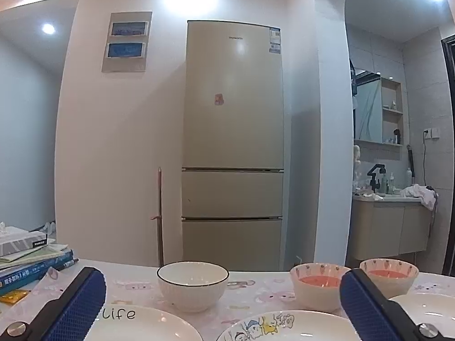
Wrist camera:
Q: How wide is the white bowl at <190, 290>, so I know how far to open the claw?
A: ~10.2 centimetres
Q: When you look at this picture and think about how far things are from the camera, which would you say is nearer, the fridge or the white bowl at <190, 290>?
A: the white bowl
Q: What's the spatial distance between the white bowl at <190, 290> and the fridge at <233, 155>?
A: ~104.0 centimetres
